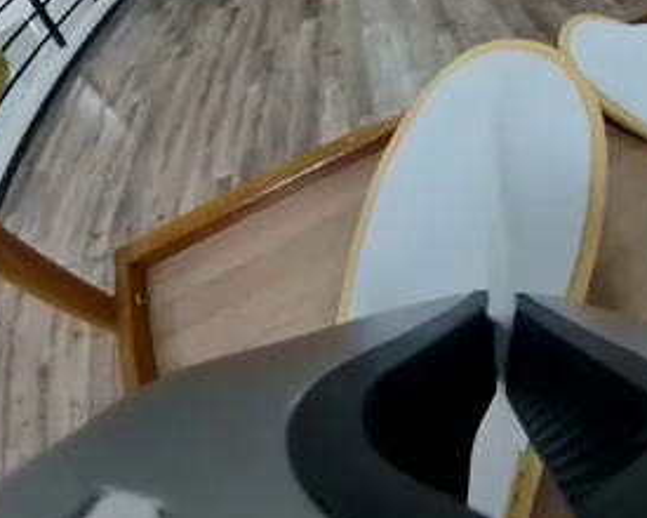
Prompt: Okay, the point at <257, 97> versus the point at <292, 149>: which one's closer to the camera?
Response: the point at <292, 149>

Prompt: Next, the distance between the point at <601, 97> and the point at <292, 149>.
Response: approx. 1.107 metres

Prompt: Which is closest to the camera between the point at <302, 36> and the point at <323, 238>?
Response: the point at <323, 238>

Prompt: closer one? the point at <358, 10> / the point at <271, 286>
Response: the point at <271, 286>

